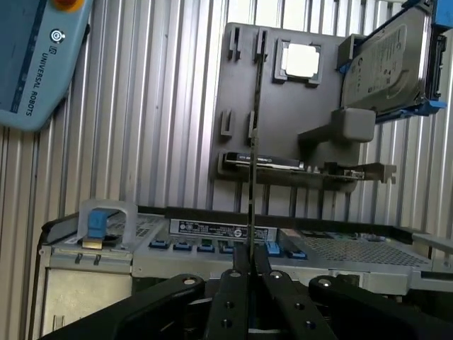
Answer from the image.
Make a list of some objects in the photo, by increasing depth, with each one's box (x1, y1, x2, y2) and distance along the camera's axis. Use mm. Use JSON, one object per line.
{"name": "silver hard drive", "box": [342, 6, 432, 115], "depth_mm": 288}
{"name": "metal bracket", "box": [253, 28, 268, 63], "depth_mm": 360}
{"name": "metal bracket", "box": [228, 26, 242, 62], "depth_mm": 376}
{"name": "metal bracket", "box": [220, 109, 235, 139], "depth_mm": 378}
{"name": "metal bracket", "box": [247, 110, 256, 145], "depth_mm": 378}

